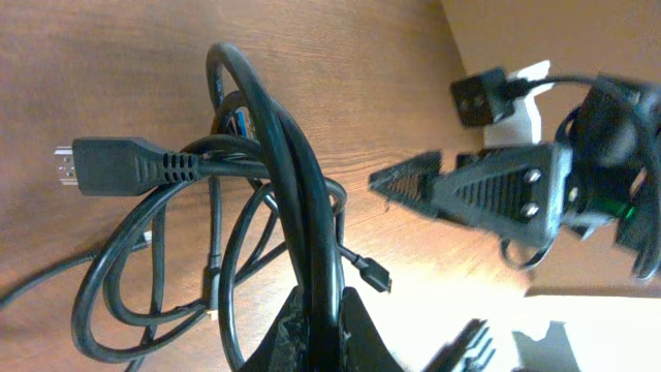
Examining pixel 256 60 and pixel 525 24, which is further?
pixel 525 24

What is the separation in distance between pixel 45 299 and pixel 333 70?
42.6 cm

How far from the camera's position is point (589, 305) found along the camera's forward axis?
0.783 metres

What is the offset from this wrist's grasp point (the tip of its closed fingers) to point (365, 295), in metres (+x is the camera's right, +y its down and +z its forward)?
(0.045, 0.108, 0.343)

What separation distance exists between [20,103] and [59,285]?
0.138 meters

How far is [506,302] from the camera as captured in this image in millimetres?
712

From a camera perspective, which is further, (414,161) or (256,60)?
(256,60)

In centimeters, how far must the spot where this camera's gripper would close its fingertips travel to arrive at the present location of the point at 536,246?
16.7

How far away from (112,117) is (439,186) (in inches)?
10.85

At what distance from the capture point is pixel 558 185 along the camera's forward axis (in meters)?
0.199

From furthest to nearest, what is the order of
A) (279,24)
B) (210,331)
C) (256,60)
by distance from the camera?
1. (279,24)
2. (256,60)
3. (210,331)

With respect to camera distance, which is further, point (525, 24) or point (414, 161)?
point (525, 24)

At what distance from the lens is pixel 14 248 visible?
22.7 centimetres

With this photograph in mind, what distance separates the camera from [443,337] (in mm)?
532

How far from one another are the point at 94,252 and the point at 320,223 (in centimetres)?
25.2

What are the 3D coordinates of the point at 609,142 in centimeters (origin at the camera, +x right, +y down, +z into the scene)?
(19.4, -3.1, 23.1)

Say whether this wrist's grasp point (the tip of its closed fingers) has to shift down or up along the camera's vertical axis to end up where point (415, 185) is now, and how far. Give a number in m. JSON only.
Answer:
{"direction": "up", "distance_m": 0.035}

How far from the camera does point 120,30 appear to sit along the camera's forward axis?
310 millimetres

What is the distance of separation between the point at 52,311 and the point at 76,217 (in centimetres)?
6.7

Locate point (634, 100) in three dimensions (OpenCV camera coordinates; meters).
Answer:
(0.210, -0.059, 0.230)

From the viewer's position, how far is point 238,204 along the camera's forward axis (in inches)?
13.66

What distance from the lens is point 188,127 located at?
13.08 inches

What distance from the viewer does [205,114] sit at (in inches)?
13.70

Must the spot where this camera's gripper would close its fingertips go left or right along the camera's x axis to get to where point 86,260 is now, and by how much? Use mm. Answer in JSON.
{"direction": "left", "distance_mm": 184}

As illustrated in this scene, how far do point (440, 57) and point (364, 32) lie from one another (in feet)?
0.937

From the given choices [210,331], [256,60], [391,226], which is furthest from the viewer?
[391,226]

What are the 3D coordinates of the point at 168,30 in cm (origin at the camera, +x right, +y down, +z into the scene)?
(-16.8, -16.1, 34.3)
